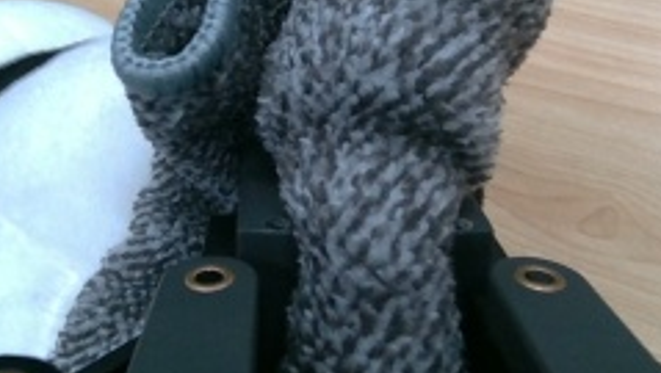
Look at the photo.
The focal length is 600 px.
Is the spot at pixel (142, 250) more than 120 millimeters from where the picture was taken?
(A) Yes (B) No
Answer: (B) No
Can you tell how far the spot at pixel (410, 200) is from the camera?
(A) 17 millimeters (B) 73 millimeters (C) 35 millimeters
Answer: (B) 73 millimeters
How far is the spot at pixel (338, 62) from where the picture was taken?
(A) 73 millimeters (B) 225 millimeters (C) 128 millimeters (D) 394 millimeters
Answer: (A) 73 millimeters
